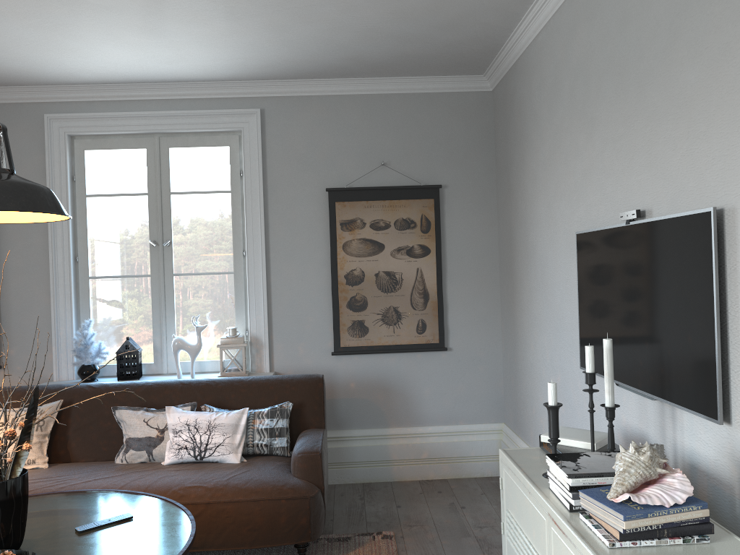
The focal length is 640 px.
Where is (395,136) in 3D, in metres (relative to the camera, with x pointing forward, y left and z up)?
(4.40, -0.18, 0.94)

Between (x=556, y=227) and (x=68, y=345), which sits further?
(x=68, y=345)

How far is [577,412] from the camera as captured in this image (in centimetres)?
300

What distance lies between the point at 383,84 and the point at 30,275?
8.88 ft

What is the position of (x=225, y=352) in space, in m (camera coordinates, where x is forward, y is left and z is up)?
(4.18, 0.95, -0.51)

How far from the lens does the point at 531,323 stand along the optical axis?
3.71 m

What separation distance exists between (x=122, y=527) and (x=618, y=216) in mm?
2247

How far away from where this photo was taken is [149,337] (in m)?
4.38

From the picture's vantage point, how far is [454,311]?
174 inches

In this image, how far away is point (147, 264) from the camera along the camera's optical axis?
4383 millimetres

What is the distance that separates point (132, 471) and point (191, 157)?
2.12 metres

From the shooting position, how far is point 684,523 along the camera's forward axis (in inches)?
60.0

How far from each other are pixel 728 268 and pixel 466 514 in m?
2.44

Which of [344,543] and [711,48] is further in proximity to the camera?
[344,543]

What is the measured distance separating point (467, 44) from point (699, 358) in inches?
97.8

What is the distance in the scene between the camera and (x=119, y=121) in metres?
4.31

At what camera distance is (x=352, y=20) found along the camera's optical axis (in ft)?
10.9

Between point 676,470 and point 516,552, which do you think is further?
point 516,552

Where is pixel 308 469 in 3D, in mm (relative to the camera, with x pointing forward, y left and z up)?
(3216, 306, -984)

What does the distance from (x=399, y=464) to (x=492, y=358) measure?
37.9 inches

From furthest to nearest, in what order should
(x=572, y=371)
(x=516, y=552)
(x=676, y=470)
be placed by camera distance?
(x=572, y=371), (x=516, y=552), (x=676, y=470)

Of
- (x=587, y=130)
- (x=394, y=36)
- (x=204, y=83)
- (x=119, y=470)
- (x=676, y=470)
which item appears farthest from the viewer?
(x=204, y=83)

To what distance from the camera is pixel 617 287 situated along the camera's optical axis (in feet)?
7.96
